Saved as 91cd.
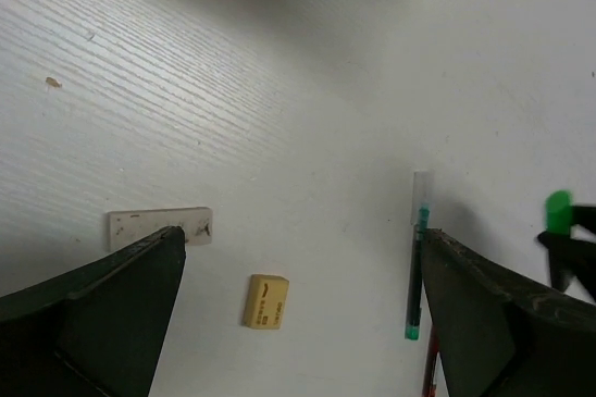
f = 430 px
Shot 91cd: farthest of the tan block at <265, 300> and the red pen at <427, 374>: the red pen
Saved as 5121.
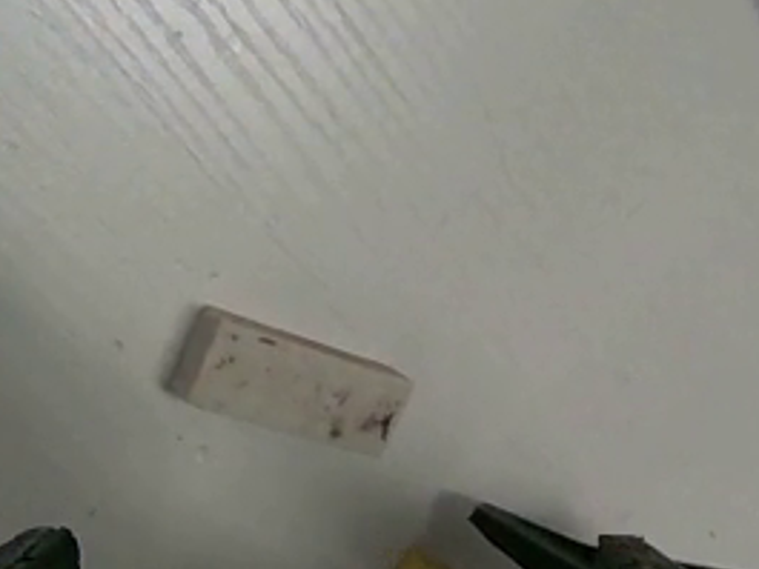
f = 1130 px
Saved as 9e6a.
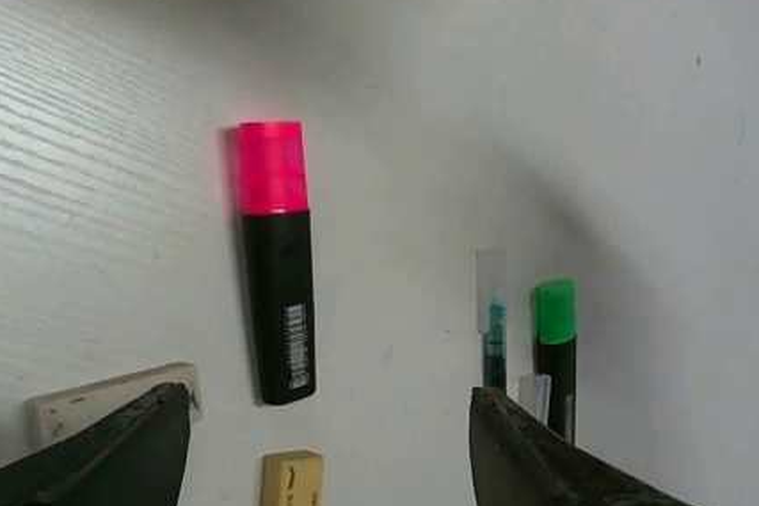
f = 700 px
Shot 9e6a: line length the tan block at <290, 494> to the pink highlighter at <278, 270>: 8.8 centimetres
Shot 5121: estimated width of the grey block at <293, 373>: 2.2 centimetres
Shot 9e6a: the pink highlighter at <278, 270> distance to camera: 25.5 centimetres
